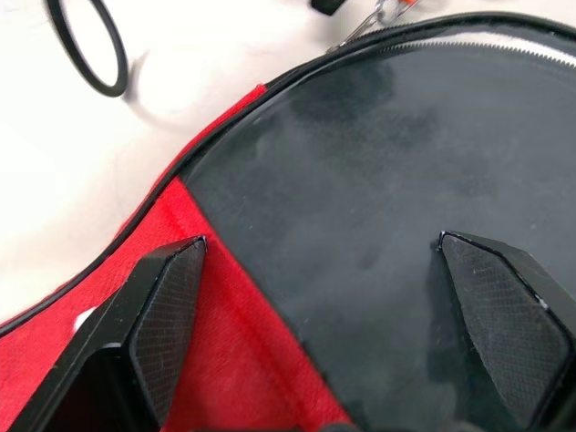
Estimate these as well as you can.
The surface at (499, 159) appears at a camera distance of 12 cm.
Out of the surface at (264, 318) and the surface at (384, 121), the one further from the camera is the surface at (384, 121).
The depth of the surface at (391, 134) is 12 cm.
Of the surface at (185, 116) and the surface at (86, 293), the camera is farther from the surface at (185, 116).
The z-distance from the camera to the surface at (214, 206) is 11 cm.
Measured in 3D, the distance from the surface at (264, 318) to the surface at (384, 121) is 8 cm.
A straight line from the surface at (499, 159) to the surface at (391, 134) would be 4 cm long.
